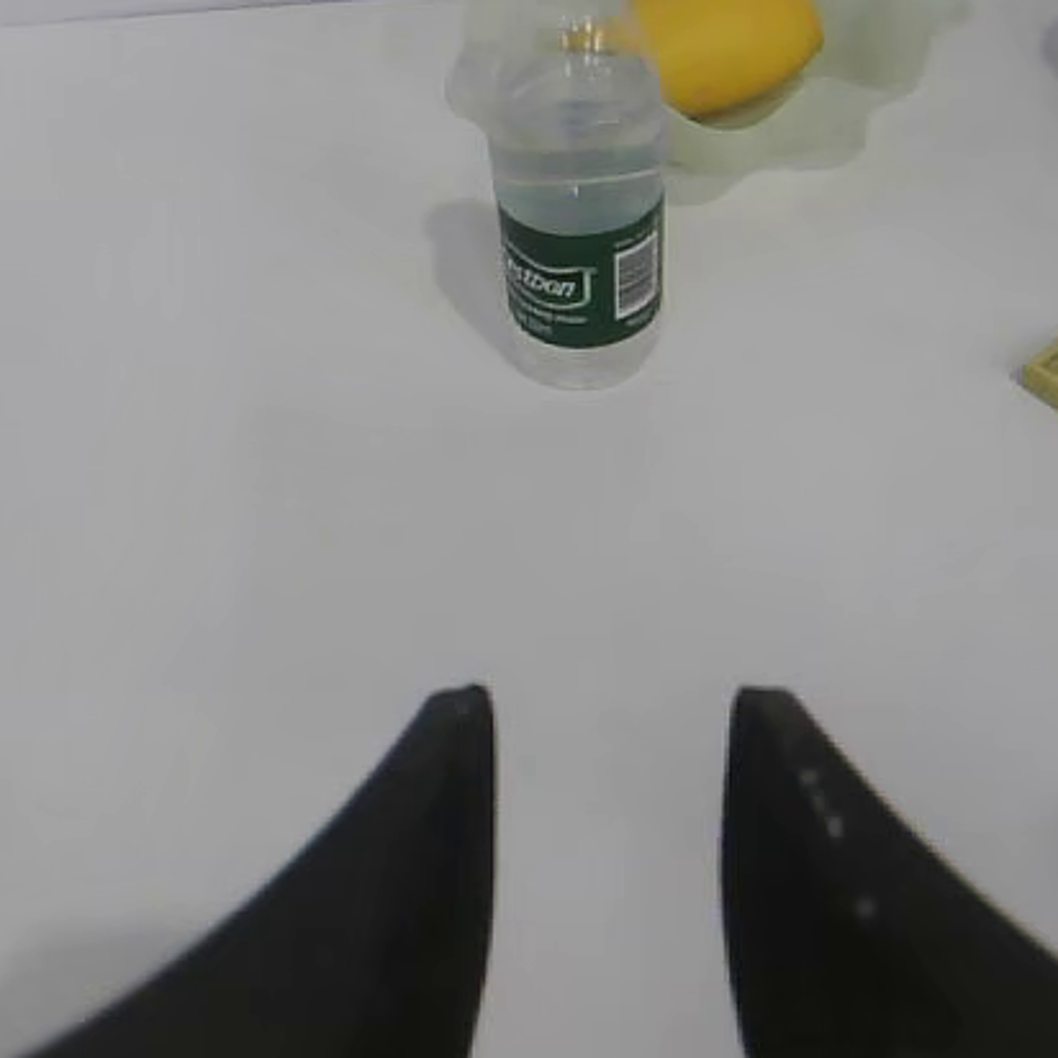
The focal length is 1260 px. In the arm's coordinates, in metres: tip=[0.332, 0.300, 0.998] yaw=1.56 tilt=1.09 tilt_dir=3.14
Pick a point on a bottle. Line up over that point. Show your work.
Bottle: at (579, 181)
Where the gripper would land: below the picture
Gap right in the picture ~ -0.007 m
Gap up in the picture ~ 0.271 m
Picture right, in the arm's axes = (cos(yaw), sin(yaw)) = (cos(1.56), sin(1.56)) = (0.011, 1.000)
Picture up, in the arm's axes = (-sin(yaw), cos(yaw)) = (-1.000, 0.011)
Move = gap right * picture right + gap up * picture up = -0.007 * (0.011, 1.000) + 0.271 * (-1.000, 0.011) = (-0.271, -0.004) m
Target = tip + move = (0.332, 0.300) + (-0.271, -0.004) = (0.061, 0.296) m
Length of the move = sqrt((-0.271)**2 + (-0.004)**2) = 0.271 m
Lined up already (within 0.02 m)? 0.271 >= 0.02, so no
